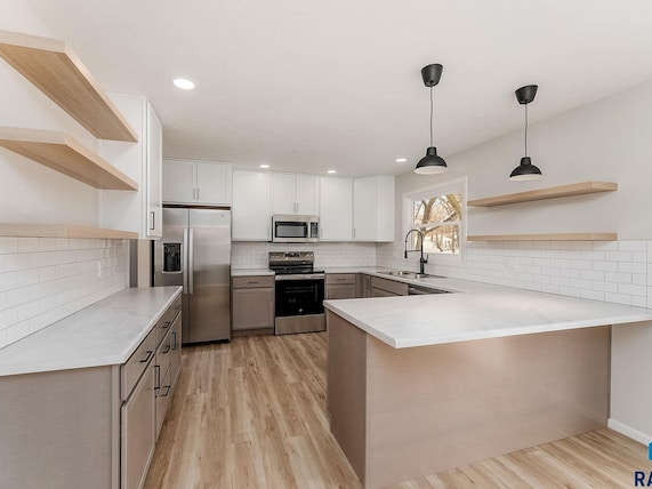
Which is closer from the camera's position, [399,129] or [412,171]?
[399,129]

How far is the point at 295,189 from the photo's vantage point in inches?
194

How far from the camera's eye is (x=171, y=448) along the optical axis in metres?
2.04

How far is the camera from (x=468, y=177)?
3644mm

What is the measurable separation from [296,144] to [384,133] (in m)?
0.95

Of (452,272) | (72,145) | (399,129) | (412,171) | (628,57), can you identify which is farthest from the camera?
(412,171)

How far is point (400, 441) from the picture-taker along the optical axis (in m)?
1.80

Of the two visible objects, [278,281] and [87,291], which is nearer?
[87,291]

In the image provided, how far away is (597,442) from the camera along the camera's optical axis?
2177 mm

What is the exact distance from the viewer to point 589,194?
8.10ft

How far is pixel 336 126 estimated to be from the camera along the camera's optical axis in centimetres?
294

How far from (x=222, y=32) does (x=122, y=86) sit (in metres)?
1.00

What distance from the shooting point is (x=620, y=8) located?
4.82 feet

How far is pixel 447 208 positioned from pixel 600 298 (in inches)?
79.6

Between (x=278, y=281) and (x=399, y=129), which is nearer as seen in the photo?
(x=399, y=129)

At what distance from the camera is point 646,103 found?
2144mm

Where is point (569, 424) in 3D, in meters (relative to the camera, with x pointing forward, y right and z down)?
(2.22, 1.65, 1.22)

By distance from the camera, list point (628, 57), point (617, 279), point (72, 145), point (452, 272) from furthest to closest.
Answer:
point (452, 272)
point (617, 279)
point (628, 57)
point (72, 145)

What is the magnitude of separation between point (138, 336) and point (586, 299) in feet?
9.88

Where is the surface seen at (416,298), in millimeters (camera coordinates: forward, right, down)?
(2403, 669, 402)

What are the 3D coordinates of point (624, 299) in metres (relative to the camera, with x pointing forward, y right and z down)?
(2.26, 2.06, 0.38)

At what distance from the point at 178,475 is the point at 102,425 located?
80cm

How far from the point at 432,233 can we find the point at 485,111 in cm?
205
